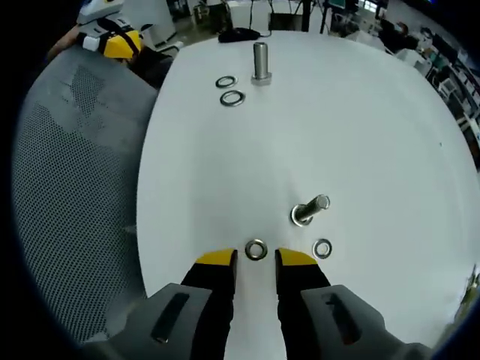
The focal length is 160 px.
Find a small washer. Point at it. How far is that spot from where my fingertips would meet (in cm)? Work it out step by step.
Where the fingertips would meet: pixel (262, 245), depth: about 12.8 cm
Small washer: pixel (256, 250), depth: about 13.2 cm
Ahead = object depth - fingertip depth = 13.2 - 12.8 = 0.4 cm
Right of the fingertips: about -0.5 cm
Down from the fingertips: about 0.7 cm
Total distance = sqrt(ahead^2 + right^2 + down^2) = sqrt(0.4^2 + (-0.5)^2 + 0.7^2) = 0.9 cm
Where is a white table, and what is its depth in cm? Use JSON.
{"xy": [360, 135], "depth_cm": 16.7}
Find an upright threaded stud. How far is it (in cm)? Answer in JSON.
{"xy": [260, 61], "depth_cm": 17.4}
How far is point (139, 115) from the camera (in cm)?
20.6
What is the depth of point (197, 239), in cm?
13.9
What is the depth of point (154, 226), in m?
0.146
